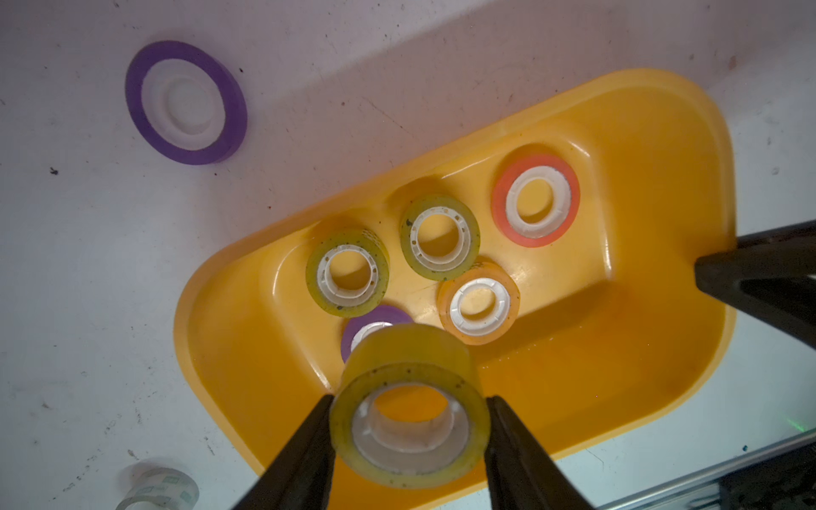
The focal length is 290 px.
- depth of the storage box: 7.4 inches
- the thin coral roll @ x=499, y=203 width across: 2.1 inches
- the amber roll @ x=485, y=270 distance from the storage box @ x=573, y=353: 3.2 inches
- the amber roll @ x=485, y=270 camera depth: 7.0 inches
